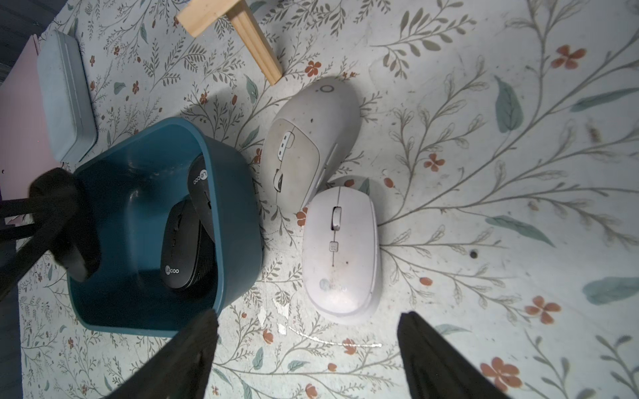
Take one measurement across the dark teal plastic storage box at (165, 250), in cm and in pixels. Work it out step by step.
True size ≈ 16.6 cm
Edge pixels: (160, 336), (174, 118)
Apparent size = √((174 − 160)² + (336 − 118)²) = 218 px
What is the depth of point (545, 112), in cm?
13.5
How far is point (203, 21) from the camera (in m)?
0.147
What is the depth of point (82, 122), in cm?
34.3
